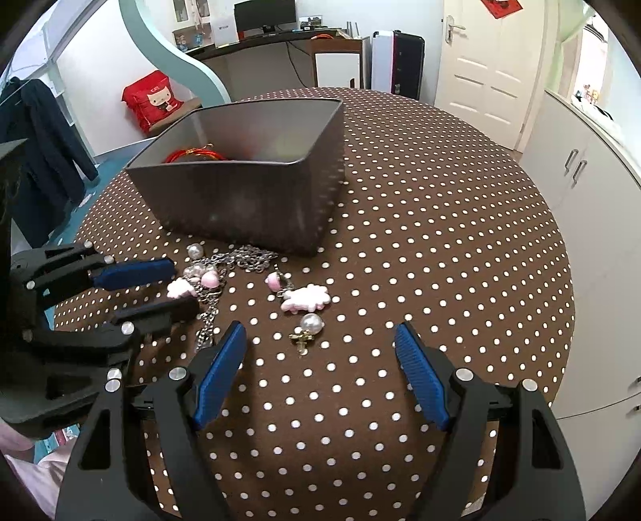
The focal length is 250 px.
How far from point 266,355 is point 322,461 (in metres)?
0.064

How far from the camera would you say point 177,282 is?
14.2cm

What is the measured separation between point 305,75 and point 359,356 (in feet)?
7.527

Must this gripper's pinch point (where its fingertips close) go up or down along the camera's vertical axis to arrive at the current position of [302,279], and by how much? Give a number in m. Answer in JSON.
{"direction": "up", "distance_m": 0.026}

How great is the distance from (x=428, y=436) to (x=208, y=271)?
6.26 inches

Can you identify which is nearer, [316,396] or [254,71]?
[316,396]

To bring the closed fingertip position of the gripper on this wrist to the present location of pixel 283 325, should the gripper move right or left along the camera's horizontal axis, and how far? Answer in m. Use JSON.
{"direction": "left", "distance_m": 0.022}

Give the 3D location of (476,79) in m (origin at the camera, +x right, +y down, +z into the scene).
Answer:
(1.194, -1.396, 1.220)

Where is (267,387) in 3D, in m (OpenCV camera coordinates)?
(-0.027, 0.064, 0.113)

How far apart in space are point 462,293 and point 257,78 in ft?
8.126

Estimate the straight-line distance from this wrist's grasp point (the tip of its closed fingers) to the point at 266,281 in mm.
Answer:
46

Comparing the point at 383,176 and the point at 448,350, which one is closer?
the point at 448,350

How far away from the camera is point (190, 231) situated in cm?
17.5

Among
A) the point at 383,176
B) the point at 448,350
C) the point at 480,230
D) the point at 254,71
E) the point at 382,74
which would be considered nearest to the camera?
the point at 448,350

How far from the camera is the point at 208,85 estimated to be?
22.84 inches

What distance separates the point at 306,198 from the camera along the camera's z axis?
0.121 m

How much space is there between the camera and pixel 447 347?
117mm

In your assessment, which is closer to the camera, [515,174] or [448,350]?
[448,350]

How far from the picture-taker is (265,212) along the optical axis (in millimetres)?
132

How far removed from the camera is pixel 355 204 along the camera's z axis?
0.599 ft

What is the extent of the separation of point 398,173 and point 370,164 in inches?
1.09

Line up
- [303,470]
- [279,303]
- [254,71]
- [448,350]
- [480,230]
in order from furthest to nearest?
[254,71]
[480,230]
[279,303]
[448,350]
[303,470]

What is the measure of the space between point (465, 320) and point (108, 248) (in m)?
0.308

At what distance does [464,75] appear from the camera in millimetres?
1233

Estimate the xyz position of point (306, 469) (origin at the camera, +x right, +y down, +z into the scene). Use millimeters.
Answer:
(-7, 99, 87)

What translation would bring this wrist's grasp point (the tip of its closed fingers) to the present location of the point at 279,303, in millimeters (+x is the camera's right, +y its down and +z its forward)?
(-25, -13, 11)

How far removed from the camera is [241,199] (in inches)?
5.03
